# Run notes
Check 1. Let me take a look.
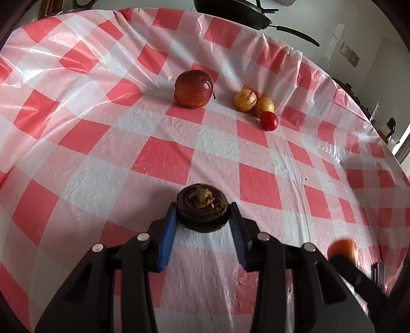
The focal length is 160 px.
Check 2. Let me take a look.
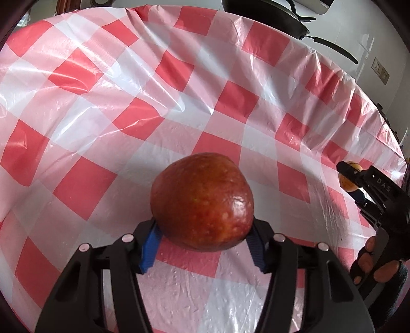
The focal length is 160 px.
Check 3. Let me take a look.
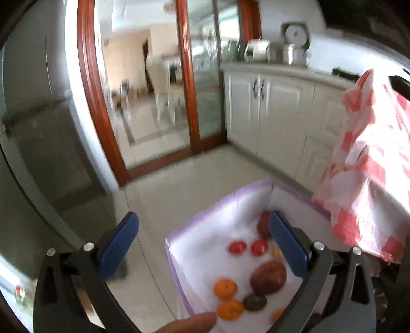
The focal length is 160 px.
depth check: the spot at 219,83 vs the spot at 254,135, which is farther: The spot at 219,83
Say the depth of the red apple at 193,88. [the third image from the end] 20.7 centimeters
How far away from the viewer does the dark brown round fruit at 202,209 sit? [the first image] 10.6 centimeters
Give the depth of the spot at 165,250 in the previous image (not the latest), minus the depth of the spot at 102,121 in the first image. -6.6 centimeters
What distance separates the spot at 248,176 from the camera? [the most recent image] 117.1 centimeters
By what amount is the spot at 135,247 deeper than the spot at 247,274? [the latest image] 51.8 centimeters
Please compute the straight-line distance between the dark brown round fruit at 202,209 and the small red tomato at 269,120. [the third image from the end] 22.5 centimeters
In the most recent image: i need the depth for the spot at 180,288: 16.0 centimeters
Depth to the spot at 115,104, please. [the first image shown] 20.5 centimeters
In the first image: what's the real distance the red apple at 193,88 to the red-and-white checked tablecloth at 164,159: 11.8 centimeters
